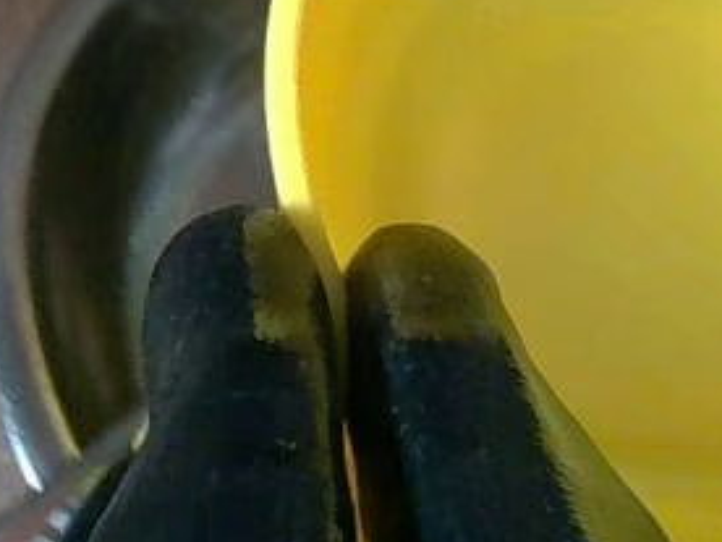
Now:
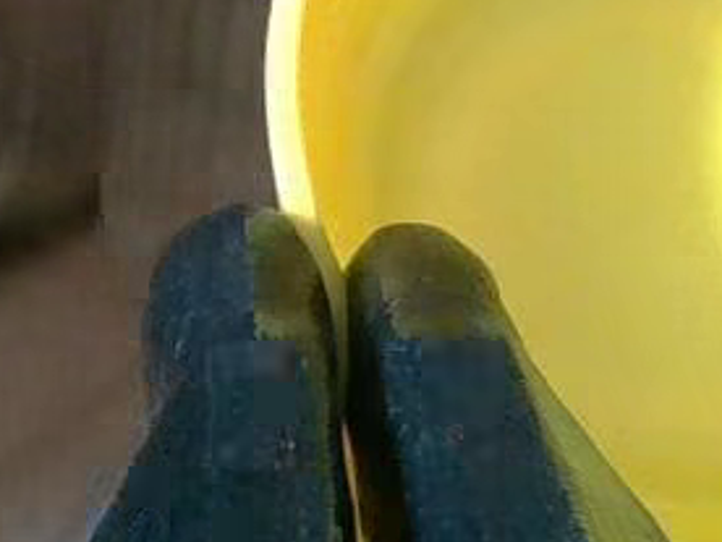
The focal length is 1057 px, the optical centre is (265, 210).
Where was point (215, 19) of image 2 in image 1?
out of view
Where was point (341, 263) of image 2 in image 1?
moved
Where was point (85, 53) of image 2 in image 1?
out of view
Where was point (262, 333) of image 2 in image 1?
on the gripper
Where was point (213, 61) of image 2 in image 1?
out of view
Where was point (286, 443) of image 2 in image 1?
on the gripper
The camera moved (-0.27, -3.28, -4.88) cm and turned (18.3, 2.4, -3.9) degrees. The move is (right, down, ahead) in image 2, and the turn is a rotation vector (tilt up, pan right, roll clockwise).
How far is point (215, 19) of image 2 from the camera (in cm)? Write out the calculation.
Match in image 1: out of view, so can't triangulate
Estimated depth ≈ 28.7 cm
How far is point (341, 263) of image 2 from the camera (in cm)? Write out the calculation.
Match in image 1: it moved, so can't triangulate
Estimated depth ≈ 10.3 cm
